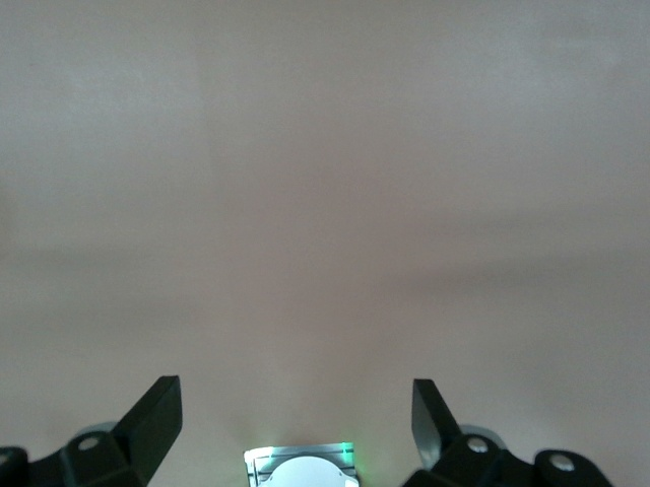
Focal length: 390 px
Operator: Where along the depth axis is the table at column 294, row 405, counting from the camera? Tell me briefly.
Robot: The table at column 294, row 405 has a depth from the camera of 26.5 inches.
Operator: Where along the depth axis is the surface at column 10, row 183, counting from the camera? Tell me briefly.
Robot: The surface at column 10, row 183 has a depth from the camera of 22.3 inches.
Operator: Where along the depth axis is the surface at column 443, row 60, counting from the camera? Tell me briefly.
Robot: The surface at column 443, row 60 has a depth from the camera of 21.0 inches.
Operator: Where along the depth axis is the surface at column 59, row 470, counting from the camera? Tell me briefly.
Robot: The surface at column 59, row 470 has a depth from the camera of 3.9 inches.
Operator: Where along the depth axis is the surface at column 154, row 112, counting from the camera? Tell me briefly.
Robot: The surface at column 154, row 112 has a depth from the camera of 21.4 inches.
